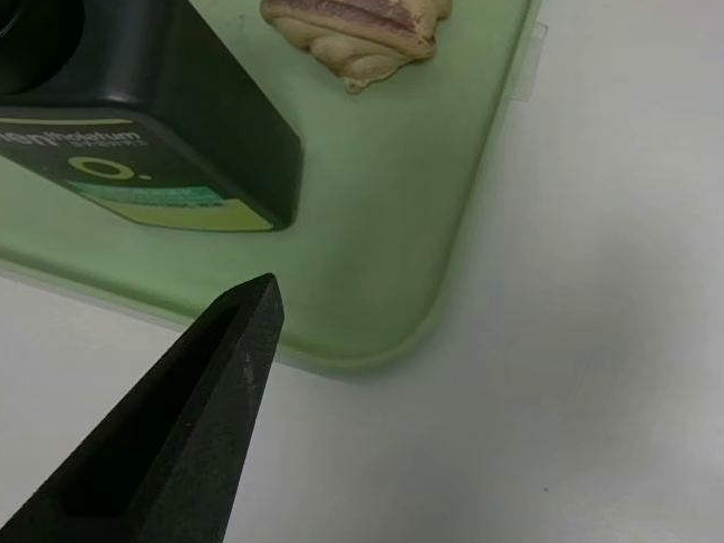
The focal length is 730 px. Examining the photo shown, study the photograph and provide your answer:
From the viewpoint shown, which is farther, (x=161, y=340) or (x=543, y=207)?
(x=161, y=340)

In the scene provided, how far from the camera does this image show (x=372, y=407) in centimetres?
24.4

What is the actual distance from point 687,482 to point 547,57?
155 mm

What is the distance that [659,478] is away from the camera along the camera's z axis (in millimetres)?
215

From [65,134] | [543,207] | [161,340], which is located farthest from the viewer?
[161,340]

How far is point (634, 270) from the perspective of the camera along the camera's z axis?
0.763 feet

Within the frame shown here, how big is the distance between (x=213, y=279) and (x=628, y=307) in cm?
14.4

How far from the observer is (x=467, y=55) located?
26.2 centimetres

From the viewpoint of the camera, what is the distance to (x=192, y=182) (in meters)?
0.214

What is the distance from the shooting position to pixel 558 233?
0.242 meters

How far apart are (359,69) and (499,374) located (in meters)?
0.114

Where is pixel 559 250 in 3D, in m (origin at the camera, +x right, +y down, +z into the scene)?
(0.067, -0.007, 0.240)

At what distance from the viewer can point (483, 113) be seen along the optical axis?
25.6cm

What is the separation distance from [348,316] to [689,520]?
13.1 centimetres

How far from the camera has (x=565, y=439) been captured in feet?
0.739

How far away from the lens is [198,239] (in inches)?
10.70

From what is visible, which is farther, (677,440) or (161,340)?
(161,340)

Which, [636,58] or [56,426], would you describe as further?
[56,426]

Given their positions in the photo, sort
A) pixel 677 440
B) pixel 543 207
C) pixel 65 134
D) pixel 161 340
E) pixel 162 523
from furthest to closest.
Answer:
pixel 161 340
pixel 543 207
pixel 677 440
pixel 65 134
pixel 162 523

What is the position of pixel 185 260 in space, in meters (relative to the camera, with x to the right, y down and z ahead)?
(-0.060, -0.003, 0.271)

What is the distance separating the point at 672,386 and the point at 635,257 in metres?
0.045

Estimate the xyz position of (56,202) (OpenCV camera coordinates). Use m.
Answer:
(-0.109, -0.024, 0.289)

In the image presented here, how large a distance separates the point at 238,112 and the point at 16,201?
4.86 inches
